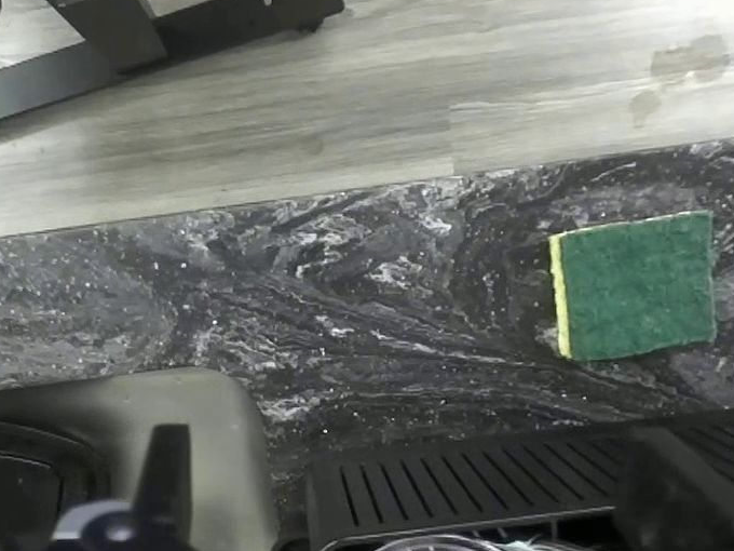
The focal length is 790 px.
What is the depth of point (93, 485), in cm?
60.6
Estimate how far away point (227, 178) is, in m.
1.334
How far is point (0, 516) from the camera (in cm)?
63.7
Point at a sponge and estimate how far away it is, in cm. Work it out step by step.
Pixel: (631, 267)
Edges: (554, 299), (710, 277)
Span in pixels = √((710 − 554)² + (299 − 277)²) = 158 px
Physical span ≈ 8.0 cm
Depth = focal length × physical span / span in pixels = 790 × 8.0 / 158 = 40.0 cm
